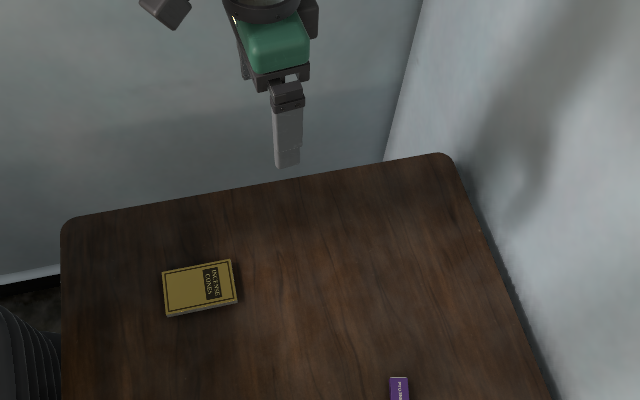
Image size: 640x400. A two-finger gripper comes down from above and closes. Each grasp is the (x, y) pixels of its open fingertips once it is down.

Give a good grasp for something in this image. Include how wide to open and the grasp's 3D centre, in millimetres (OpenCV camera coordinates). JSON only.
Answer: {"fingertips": [[196, 260], [204, 317]], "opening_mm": 85, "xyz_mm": [-165, 122, 753]}

